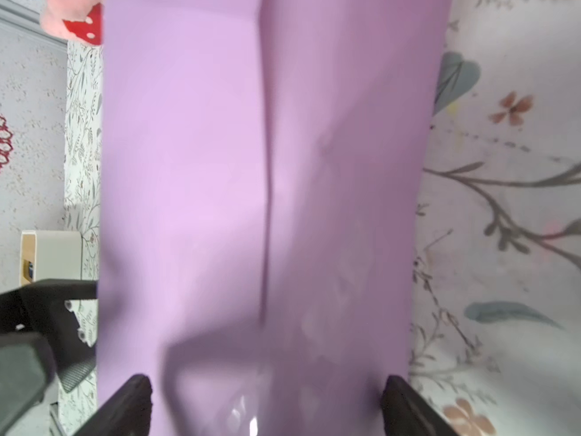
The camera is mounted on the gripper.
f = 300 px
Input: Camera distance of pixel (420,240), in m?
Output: roughly 0.123 m
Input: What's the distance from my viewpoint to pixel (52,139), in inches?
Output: roughly 23.7 in
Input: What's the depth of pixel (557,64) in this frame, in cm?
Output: roughly 10.0 cm
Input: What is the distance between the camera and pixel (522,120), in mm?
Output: roughly 105 mm
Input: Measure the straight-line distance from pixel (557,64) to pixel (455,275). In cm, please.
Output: roughly 7.0 cm
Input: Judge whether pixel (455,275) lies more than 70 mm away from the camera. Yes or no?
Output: yes
